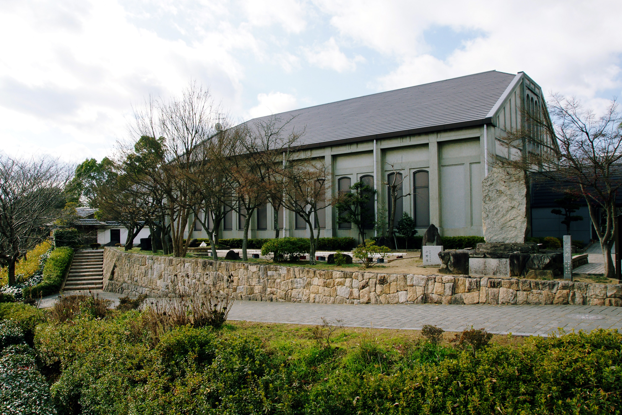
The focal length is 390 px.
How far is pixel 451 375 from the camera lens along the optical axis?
3.72 m

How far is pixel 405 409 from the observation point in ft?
11.9

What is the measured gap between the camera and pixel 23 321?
25.6 feet

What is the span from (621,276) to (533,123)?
4755 millimetres

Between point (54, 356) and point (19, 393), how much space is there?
1396 mm

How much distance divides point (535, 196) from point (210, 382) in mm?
27550

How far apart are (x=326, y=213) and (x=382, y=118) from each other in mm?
7384

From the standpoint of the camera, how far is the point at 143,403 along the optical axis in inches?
186

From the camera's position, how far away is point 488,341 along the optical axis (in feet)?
16.1

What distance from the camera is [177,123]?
17547mm

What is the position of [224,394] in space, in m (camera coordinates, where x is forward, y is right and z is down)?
(4.50, -0.99, 2.13)

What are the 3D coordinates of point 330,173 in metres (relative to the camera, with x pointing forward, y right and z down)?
(18.89, 0.92, -1.64)

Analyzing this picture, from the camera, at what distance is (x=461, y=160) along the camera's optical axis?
72.4 feet

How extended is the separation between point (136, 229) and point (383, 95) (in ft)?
91.2

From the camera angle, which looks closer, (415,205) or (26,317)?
(26,317)

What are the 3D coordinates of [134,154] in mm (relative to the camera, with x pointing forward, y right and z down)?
(19484, -8727, -2620)

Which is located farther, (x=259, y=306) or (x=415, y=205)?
(x=415, y=205)

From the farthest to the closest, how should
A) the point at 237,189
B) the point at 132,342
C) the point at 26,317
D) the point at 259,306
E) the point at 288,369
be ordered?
1. the point at 237,189
2. the point at 259,306
3. the point at 26,317
4. the point at 132,342
5. the point at 288,369

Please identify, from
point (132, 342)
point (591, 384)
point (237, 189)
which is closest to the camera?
point (591, 384)

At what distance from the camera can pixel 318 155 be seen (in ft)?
87.6

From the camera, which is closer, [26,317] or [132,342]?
[132,342]

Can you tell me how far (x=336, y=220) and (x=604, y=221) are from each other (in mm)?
17013

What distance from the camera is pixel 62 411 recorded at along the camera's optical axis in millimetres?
5410
